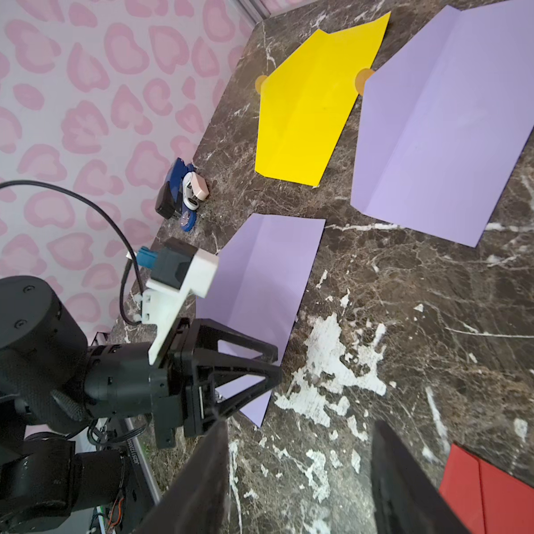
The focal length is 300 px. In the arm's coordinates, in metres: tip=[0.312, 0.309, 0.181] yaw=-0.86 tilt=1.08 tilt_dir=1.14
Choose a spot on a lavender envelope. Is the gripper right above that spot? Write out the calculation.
Lavender envelope: pixel (266, 258)
Where the gripper would land: (441, 435)
Error right in the image ≈ -0.173 m
Error up in the image ≈ 0.185 m
Image right, in the arm's axes = (cos(yaw), sin(yaw)) = (cos(-0.86), sin(-0.86)) = (0.652, -0.758)
Image up, in the arm's axes = (-sin(yaw), cos(yaw)) = (0.758, 0.652)
Move = error right × image right + error up × image up = -0.173 × (0.652, -0.758) + 0.185 × (0.758, 0.652) = (0.027, 0.252) m
Target = tip + move = (0.312, 0.309) + (0.027, 0.252) = (0.339, 0.561) m
Distance to move = √(0.027² + 0.252²) = 0.253 m
Lined up (within 0.02 m)? 0.253 ≥ 0.02, so no
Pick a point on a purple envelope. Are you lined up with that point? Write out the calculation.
Purple envelope: pixel (453, 99)
Where the gripper would land: (441, 435)
Error right in the image ≈ 0.067 m
Error up in the image ≈ 0.265 m
Image right, in the arm's axes = (cos(yaw), sin(yaw)) = (cos(-0.86), sin(-0.86)) = (0.652, -0.758)
Image up, in the arm's axes = (-sin(yaw), cos(yaw)) = (0.758, 0.652)
Move = error right × image right + error up × image up = 0.067 × (0.652, -0.758) + 0.265 × (0.758, 0.652) = (0.245, 0.122) m
Target = tip + move = (0.312, 0.309) + (0.245, 0.122) = (0.557, 0.431) m
Distance to move = √(0.245² + 0.122²) = 0.274 m
Lined up (within 0.02 m)? 0.274 ≥ 0.02, so no
